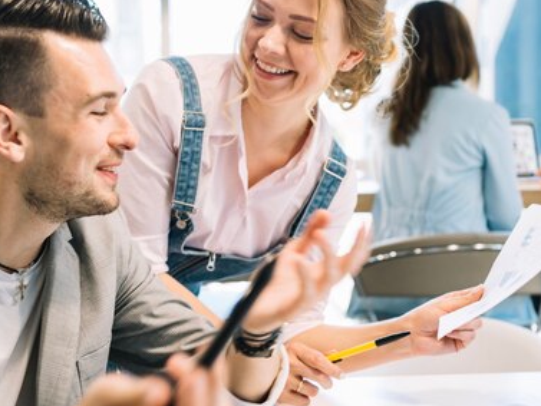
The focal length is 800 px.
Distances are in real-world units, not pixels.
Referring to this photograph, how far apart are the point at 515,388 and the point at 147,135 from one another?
2.79 feet

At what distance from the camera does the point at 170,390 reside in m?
0.59

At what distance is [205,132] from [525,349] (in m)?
0.78

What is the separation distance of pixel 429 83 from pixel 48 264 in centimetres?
192

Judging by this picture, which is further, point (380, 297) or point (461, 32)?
point (461, 32)

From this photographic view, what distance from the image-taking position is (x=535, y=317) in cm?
261

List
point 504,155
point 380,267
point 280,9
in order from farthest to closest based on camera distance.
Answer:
point 504,155 → point 380,267 → point 280,9

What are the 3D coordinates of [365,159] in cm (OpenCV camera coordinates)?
(58, -27, 494)

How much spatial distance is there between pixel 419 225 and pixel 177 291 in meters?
1.48

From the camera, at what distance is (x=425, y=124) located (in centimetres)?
279

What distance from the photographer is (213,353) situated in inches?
23.7

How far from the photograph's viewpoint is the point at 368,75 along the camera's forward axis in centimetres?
184

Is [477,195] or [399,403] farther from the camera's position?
[477,195]

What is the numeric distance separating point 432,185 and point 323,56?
129cm

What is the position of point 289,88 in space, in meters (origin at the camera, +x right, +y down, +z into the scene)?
(0.04, -0.23, 1.64)

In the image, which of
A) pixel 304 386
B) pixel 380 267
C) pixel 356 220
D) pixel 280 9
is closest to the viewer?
pixel 304 386

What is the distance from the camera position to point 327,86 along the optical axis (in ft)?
5.75

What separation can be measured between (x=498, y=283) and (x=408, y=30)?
187 centimetres

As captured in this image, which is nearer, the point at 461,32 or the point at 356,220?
the point at 461,32

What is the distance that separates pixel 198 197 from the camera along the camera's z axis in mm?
1679

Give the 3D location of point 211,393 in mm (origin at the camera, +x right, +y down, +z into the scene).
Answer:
(-43, 139, 584)

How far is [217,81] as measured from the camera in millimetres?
1706

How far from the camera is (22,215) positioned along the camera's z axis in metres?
1.15
